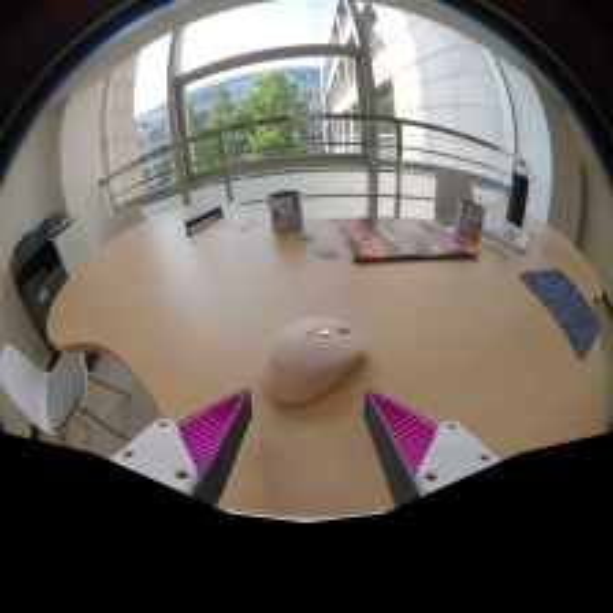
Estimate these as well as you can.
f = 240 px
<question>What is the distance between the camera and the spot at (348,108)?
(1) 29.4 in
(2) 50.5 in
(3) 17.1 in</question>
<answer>(2) 50.5 in</answer>
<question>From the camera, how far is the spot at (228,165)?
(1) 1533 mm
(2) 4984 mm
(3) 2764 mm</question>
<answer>(1) 1533 mm</answer>
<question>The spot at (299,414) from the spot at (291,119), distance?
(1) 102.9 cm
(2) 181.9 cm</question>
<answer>(2) 181.9 cm</answer>
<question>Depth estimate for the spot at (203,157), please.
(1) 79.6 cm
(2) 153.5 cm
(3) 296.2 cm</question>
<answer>(2) 153.5 cm</answer>
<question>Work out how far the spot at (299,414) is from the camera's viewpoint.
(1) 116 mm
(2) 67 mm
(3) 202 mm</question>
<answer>(3) 202 mm</answer>
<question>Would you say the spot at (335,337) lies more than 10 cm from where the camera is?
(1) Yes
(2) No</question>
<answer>(1) Yes</answer>
